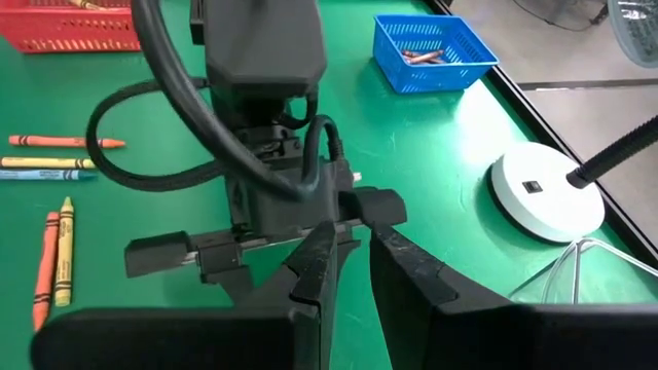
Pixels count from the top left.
Query: Should a hand pushing the orange crayon at (46, 265) toward the gripper rest on its left side, camera's view?
Result: yes
Query: To spot the orange crayon at (46, 265) near the end of an edge-to-edge sweep of the photo, should the sweep begin at the right or left edge?
Result: right
